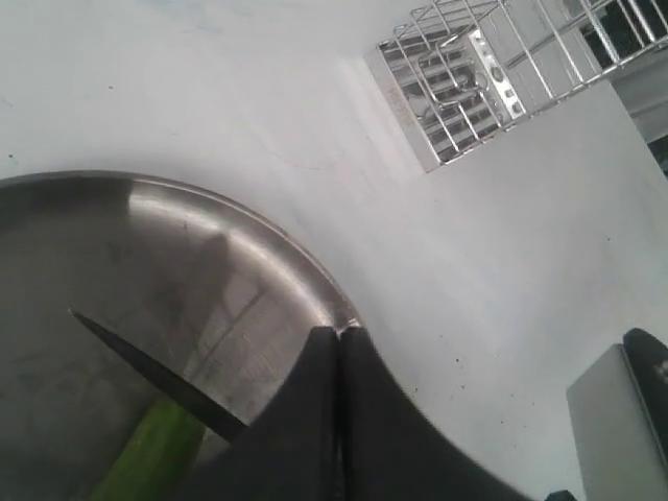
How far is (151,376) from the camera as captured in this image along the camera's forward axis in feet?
0.730

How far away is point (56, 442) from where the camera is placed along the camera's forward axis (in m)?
0.196

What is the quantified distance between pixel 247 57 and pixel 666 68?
1.728m

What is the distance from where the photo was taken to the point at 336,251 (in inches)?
11.94

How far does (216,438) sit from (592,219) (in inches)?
16.37

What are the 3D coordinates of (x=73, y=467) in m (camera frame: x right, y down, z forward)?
(-0.098, 0.091, 0.197)

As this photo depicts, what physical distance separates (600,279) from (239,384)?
36.2 cm

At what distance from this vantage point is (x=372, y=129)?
14.16 inches

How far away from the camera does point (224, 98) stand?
11.62 inches

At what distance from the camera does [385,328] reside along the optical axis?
0.304 meters

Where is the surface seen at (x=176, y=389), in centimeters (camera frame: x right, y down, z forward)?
(-6.8, 7.1, 22.6)

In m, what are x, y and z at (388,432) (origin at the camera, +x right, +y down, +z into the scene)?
(0.008, 0.030, 0.075)

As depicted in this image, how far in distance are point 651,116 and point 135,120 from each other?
1.844 meters

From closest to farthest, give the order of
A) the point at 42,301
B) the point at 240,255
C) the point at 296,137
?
the point at 42,301, the point at 240,255, the point at 296,137

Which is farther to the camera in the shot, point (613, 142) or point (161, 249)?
point (613, 142)

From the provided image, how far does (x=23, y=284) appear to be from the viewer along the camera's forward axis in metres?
0.203

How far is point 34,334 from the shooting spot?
0.662ft

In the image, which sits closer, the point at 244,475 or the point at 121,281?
the point at 244,475

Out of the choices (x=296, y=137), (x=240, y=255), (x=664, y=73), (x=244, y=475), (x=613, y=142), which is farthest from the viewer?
(x=664, y=73)

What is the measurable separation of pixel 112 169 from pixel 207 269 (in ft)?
0.211

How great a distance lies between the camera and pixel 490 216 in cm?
40.3

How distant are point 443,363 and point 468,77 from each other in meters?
0.249

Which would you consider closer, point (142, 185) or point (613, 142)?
point (142, 185)
